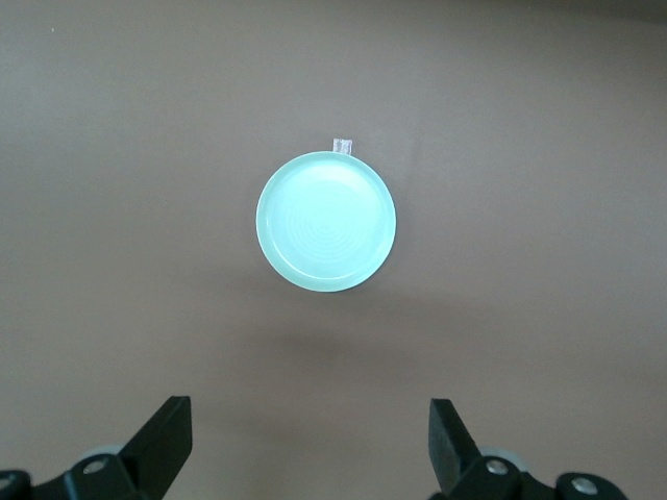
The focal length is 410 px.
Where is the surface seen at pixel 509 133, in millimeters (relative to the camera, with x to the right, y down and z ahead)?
(223, -156, 519)

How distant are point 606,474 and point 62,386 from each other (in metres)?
0.809

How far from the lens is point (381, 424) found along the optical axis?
22.90 inches

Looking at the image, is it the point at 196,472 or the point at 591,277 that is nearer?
the point at 591,277

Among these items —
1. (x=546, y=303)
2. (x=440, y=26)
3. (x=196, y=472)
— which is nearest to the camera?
(x=440, y=26)

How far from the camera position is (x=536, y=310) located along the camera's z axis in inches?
21.48

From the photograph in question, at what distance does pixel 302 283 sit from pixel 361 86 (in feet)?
0.891

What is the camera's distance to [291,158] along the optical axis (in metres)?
0.543

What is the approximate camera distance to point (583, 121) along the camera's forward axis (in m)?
0.511

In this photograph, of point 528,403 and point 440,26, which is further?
point 528,403

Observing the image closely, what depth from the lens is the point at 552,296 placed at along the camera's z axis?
21.32 inches

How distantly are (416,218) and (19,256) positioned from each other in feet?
1.896

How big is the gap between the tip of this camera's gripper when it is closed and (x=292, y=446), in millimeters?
489

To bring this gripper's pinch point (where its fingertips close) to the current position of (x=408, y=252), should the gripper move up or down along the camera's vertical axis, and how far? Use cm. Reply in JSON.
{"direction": "up", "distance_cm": 6.5}

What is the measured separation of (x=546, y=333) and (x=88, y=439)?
2.289 ft

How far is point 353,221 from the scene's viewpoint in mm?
546

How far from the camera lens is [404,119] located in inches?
20.72

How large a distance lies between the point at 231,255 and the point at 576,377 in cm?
50.7

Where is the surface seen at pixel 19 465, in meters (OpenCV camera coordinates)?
(-0.499, 0.331, 0.632)

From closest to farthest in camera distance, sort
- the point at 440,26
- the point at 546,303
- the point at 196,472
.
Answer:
1. the point at 440,26
2. the point at 546,303
3. the point at 196,472

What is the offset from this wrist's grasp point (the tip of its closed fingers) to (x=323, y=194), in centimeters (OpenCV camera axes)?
(-0.7, -14.3, 38.0)

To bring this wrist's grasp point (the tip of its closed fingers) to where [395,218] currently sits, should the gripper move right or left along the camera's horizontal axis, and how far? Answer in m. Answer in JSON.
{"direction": "right", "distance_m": 0.088}

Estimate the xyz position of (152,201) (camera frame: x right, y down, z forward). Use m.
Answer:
(-0.258, -0.074, 0.564)

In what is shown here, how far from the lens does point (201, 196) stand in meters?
0.558

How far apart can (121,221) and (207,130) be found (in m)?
0.180

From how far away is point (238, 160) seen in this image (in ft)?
1.800

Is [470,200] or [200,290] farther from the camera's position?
[200,290]
